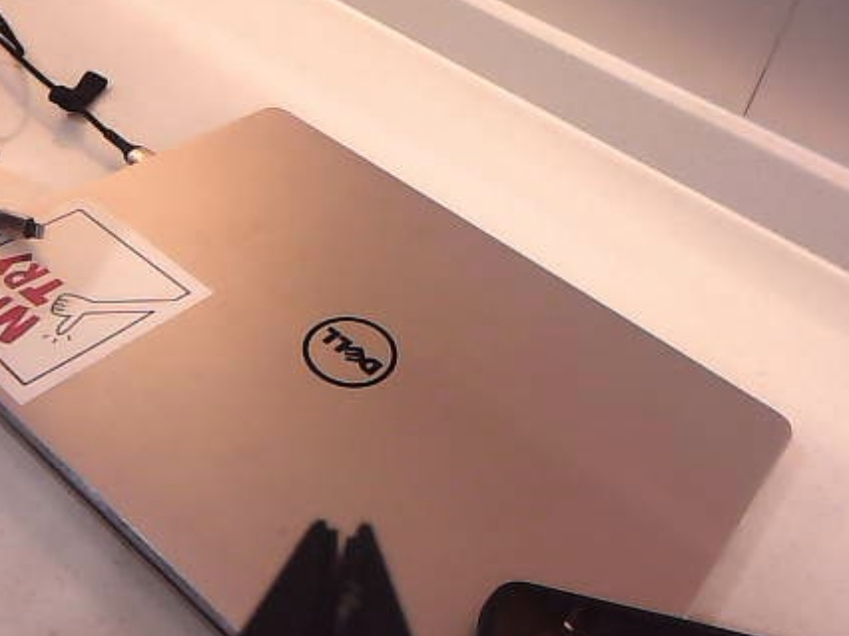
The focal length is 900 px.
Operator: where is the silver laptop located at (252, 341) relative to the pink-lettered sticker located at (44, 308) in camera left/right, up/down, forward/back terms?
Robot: right: 8 cm, down: 1 cm, forward: 0 cm
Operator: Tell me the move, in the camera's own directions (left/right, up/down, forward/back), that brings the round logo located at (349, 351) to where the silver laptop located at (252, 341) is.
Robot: left: 4 cm, up: 1 cm, back: 1 cm
